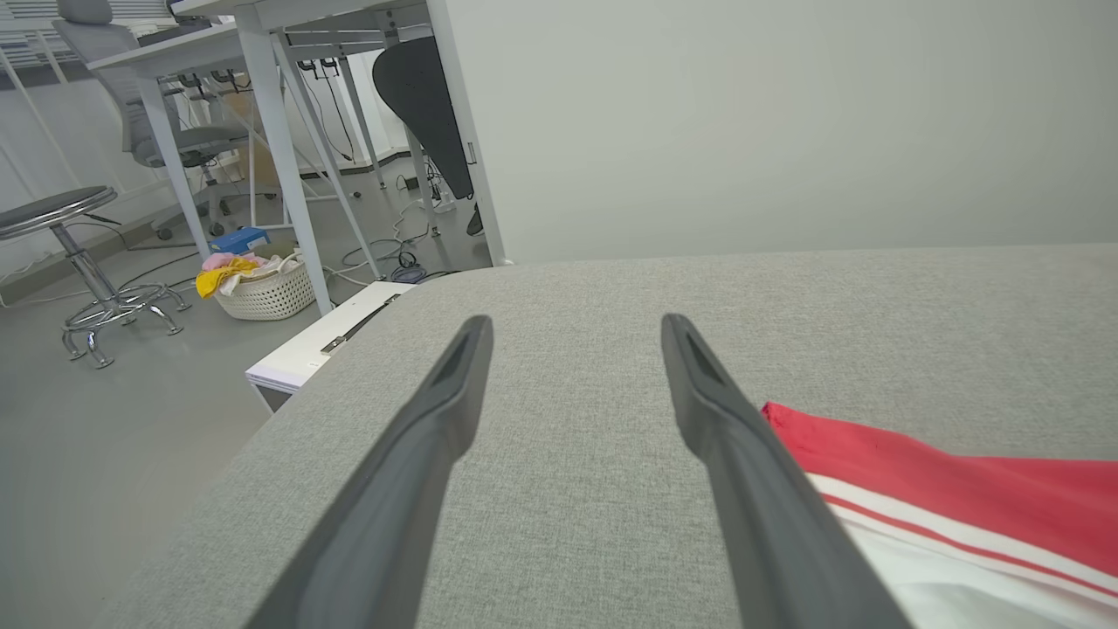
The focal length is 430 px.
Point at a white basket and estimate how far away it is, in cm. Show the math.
Position in the image: (273, 295)
Edge pixels: (259, 277), (270, 320)
Apparent span = √((270 - 259)² + (320 - 277)²) = 44 px
Real span ≈ 14.0 cm
Distance = focal length · real span / apparent span = 430 · 14.0 / 44 = 136.8 cm
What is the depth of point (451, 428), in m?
0.078
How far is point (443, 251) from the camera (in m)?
1.596
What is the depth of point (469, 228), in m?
1.723
